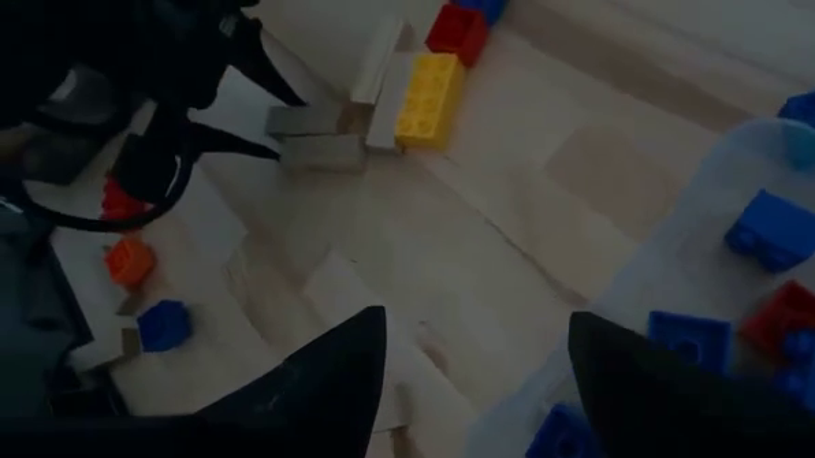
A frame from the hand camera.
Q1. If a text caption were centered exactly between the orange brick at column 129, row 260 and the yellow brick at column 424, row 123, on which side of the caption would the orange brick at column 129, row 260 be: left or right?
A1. Left.

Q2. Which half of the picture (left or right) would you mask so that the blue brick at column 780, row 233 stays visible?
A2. Left.

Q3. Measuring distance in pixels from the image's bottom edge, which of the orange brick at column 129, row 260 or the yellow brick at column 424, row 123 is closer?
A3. The orange brick.

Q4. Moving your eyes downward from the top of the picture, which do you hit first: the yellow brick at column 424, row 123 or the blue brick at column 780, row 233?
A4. The yellow brick.

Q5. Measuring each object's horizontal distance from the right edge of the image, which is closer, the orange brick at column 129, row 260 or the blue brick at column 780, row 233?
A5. The blue brick.

